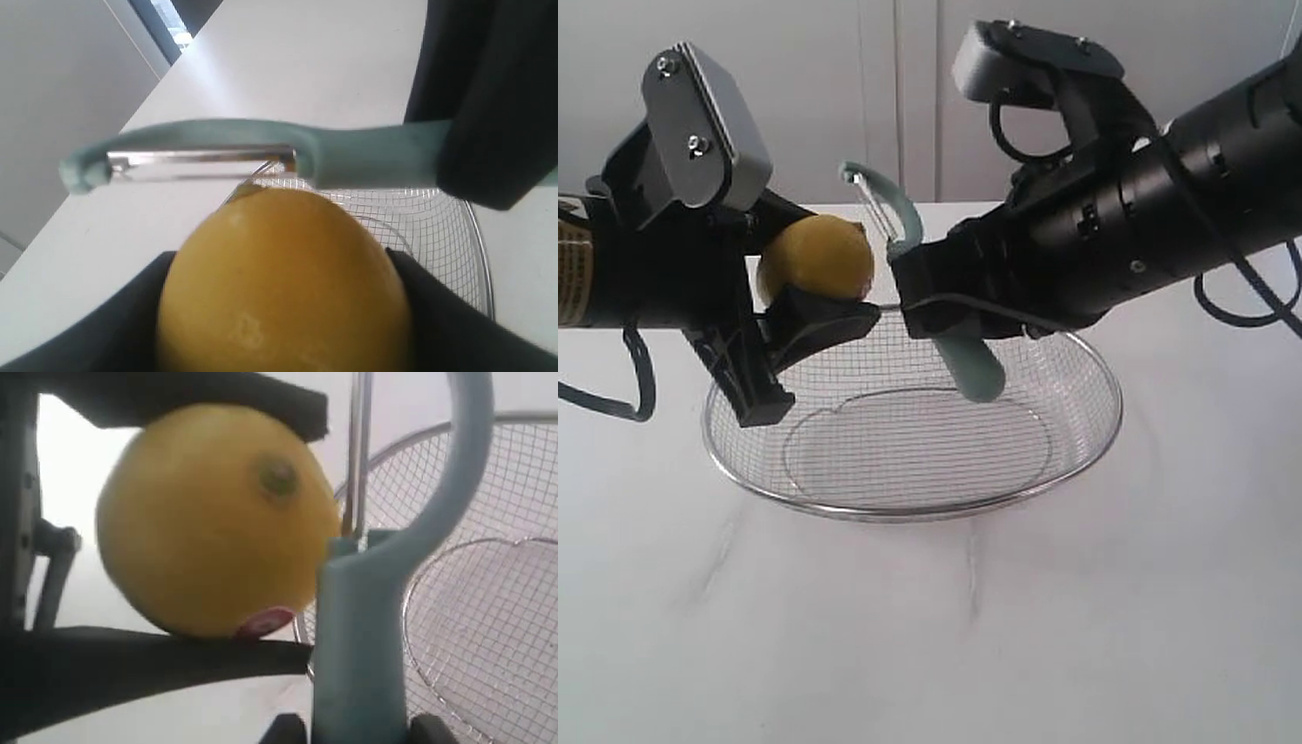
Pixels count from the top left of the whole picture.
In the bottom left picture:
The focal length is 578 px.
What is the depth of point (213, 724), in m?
0.396
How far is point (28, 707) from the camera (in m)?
0.136
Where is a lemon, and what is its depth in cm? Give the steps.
Pixel: (206, 520)
Edge pixels: (96, 521), (340, 521)
Size in pixels = 340 − 96 = 244 px
True size ≈ 5.6 cm
Depth = focal length × true size / size in pixels = 578 × 5.6 / 244 = 13.3 cm
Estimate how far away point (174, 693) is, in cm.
41.8
